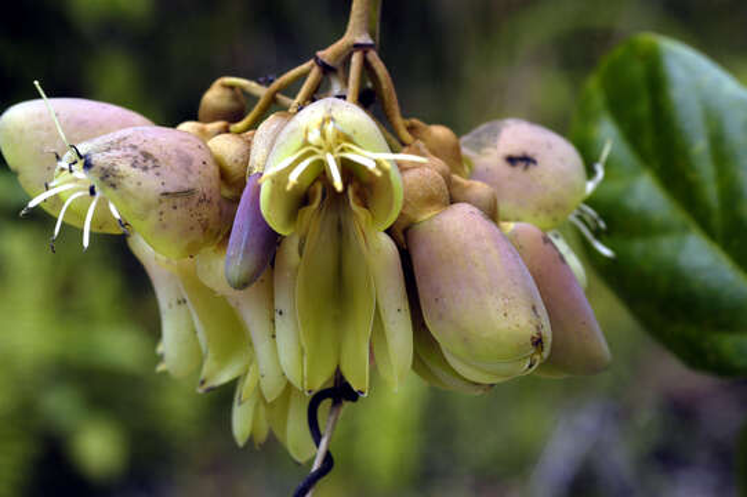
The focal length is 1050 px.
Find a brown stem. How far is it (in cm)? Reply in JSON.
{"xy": [388, 95], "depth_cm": 22.4}
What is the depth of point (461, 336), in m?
0.198
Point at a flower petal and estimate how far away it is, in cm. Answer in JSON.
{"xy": [319, 298], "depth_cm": 20.9}
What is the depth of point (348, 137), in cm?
18.6
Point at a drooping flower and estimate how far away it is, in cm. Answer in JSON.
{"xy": [338, 242], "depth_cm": 20.9}
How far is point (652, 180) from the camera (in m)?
0.306
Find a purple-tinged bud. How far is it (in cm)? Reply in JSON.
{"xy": [249, 239], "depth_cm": 19.0}
